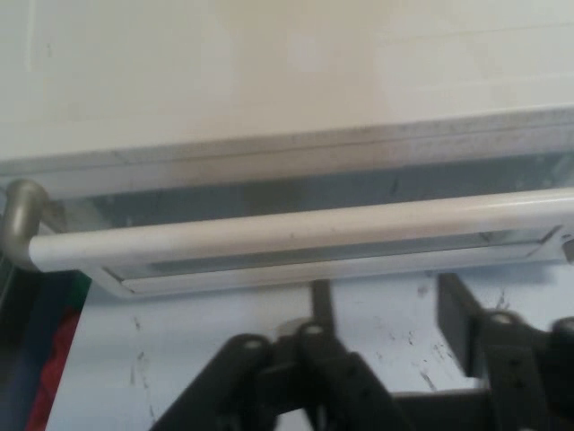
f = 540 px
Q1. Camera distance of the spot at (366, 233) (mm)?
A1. around 286 millimetres

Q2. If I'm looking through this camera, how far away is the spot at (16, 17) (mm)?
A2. around 330 millimetres

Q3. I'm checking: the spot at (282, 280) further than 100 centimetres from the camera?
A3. no

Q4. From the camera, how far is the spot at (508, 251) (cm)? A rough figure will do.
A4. around 51 centimetres

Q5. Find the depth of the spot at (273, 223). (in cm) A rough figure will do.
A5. around 28 centimetres

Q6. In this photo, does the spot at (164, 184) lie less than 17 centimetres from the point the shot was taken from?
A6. no

